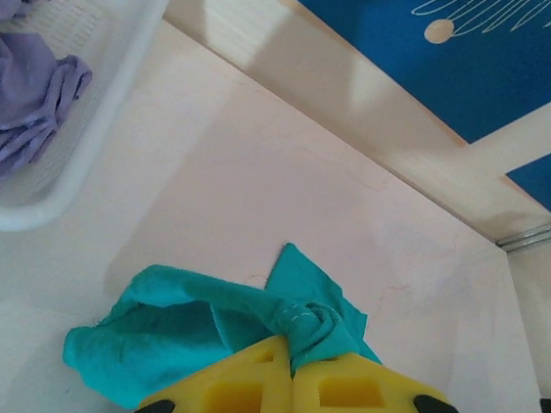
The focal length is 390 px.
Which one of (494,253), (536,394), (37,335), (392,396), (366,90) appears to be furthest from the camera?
(494,253)

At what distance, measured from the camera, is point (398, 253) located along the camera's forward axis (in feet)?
2.03

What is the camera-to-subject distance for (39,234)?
31.4 cm

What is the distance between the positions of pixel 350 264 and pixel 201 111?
285 millimetres

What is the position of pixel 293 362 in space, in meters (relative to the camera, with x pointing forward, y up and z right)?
(0.076, -0.031, 0.004)

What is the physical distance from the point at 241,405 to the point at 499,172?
2.566ft

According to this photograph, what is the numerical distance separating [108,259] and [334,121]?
42.6 centimetres

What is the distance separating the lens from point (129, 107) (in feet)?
1.36

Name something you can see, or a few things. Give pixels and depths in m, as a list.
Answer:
- t-shirt (311, 321): 0.083 m

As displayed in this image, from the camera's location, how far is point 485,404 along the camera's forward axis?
60.4 centimetres

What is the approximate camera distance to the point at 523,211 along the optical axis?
82.3 cm

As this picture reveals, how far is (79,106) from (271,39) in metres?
0.29

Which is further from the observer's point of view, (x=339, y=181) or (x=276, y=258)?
(x=339, y=181)

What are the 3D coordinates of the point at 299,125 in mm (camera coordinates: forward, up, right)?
(588, 123, 38)

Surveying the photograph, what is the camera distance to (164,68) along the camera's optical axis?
466 millimetres

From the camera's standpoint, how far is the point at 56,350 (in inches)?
11.38

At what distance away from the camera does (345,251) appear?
540 mm

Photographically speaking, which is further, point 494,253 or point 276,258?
point 494,253
